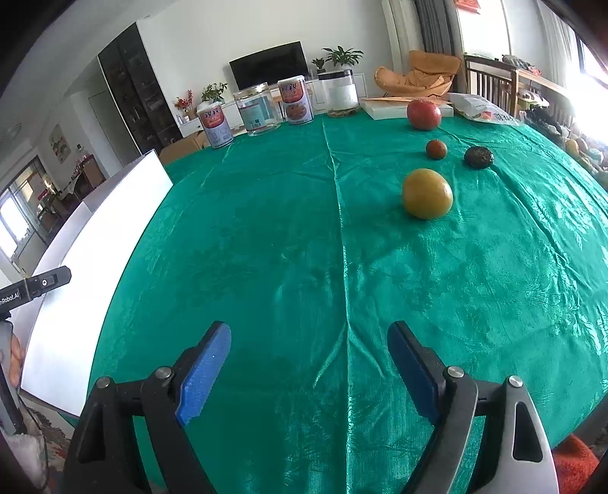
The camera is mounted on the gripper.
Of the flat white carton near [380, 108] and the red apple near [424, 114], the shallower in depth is the red apple.
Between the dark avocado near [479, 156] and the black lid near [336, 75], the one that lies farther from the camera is the black lid.
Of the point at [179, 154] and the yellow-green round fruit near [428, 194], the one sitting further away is the point at [179, 154].
